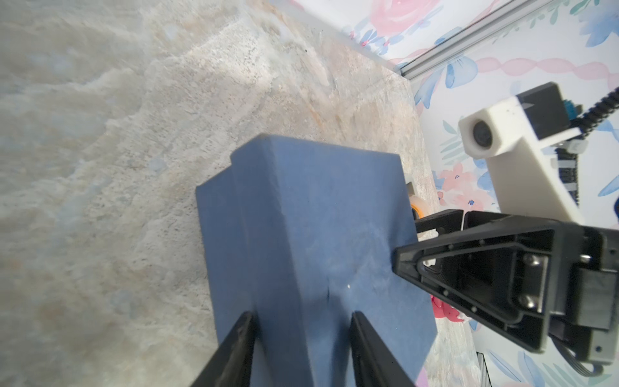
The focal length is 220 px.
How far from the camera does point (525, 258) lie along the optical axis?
0.381 ft

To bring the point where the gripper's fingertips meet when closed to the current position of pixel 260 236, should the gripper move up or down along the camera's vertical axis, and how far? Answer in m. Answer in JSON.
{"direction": "up", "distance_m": 0.037}

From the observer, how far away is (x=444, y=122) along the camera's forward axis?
544 mm

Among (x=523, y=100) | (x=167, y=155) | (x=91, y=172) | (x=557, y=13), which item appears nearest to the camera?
(x=91, y=172)

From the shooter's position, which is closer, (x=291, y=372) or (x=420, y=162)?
(x=291, y=372)

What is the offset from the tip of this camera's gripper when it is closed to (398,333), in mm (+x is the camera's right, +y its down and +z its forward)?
(53, 22, 28)

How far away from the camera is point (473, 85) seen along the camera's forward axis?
0.497 meters

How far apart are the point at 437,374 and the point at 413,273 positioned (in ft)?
1.081

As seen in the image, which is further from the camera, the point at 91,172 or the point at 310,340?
the point at 91,172

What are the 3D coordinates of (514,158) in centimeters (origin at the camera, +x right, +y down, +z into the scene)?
(14.7, -2.5, 15.2)

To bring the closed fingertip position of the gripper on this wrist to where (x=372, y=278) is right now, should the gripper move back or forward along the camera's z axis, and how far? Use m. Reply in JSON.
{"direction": "forward", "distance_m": 0.018}

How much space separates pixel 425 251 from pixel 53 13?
22.2cm

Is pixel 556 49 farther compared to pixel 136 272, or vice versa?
pixel 556 49

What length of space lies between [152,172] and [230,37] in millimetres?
116

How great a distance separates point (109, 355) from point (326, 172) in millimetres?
119

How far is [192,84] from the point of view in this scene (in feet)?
0.454

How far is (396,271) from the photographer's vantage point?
0.441 ft

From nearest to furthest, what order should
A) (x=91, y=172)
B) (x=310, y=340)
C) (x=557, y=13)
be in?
(x=310, y=340) < (x=91, y=172) < (x=557, y=13)

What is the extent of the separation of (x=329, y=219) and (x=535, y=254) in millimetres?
114

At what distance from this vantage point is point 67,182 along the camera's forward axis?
0.302 feet

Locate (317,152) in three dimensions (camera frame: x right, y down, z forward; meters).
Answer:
(0.005, -0.018, 0.096)

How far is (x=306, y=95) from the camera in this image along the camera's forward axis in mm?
222

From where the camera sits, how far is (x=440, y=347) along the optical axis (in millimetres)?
375

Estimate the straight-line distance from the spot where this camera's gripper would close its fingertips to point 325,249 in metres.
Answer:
0.032

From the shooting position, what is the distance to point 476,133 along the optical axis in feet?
0.542

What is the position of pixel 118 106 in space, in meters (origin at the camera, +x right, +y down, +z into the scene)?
(-0.094, -0.043, 0.109)

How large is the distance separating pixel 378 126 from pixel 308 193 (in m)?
0.300
